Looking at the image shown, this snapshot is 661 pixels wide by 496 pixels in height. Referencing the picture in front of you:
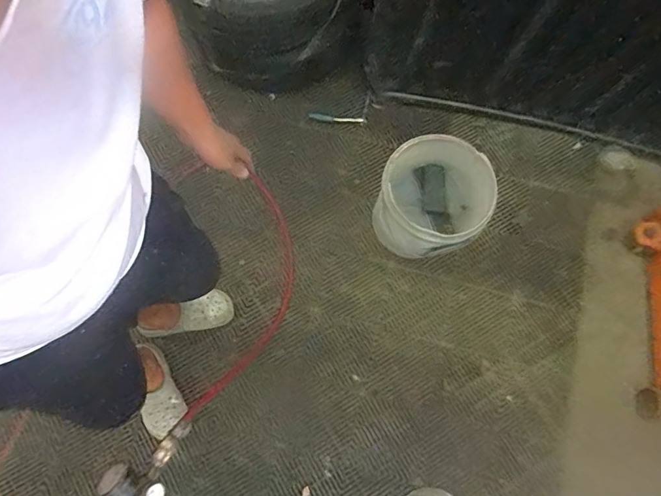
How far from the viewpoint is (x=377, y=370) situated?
1.411 metres

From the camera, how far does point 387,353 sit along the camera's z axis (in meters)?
1.424

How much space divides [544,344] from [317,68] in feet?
3.753

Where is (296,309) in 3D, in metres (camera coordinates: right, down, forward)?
(-0.110, 0.194, 1.460)

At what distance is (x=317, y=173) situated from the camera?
62.96 inches

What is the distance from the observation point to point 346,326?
144.1 cm

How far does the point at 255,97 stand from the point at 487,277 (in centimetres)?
99.2

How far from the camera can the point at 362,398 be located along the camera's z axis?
4.553ft

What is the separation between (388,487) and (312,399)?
0.313 meters

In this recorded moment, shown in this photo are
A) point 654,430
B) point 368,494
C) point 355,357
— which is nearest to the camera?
point 368,494

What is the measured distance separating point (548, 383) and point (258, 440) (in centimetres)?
87.1

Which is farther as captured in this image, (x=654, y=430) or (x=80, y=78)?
(x=654, y=430)

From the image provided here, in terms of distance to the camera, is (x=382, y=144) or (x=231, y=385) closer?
(x=231, y=385)

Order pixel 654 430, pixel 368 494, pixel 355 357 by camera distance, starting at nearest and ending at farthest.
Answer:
pixel 368 494
pixel 355 357
pixel 654 430

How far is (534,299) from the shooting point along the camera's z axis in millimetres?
1474

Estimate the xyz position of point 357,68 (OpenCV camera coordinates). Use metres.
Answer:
(0.090, -0.604, 1.561)

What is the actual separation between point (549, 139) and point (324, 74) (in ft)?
2.576

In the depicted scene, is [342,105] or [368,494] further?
[342,105]

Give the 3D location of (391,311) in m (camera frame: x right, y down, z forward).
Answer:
(0.188, 0.198, 1.459)

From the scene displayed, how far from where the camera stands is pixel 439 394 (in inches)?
54.76

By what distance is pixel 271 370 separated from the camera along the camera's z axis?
143.2 centimetres

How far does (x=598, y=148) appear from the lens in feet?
5.286

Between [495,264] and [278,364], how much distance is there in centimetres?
77.4
